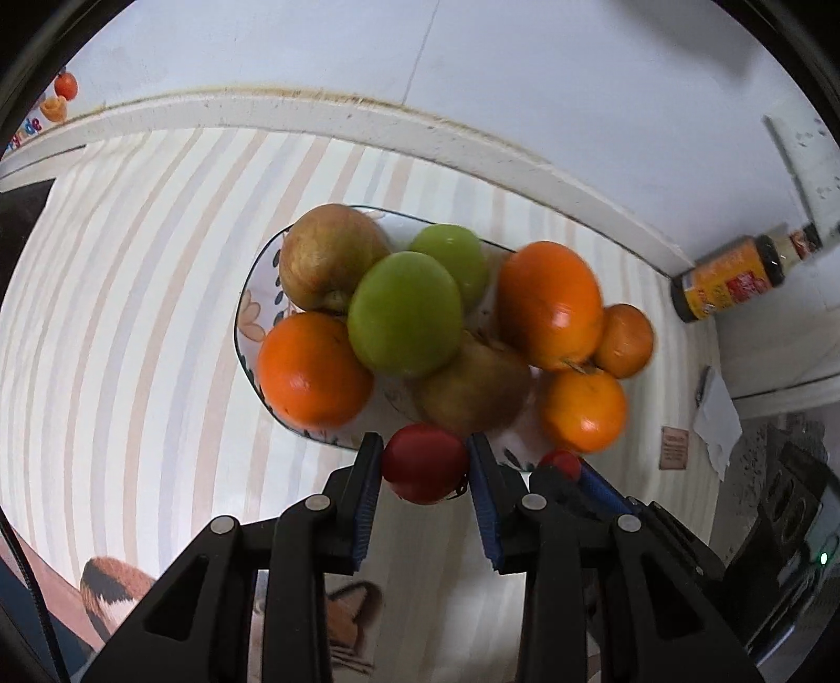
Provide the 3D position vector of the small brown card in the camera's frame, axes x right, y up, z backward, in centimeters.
(29.3, -9.6, -28.0)

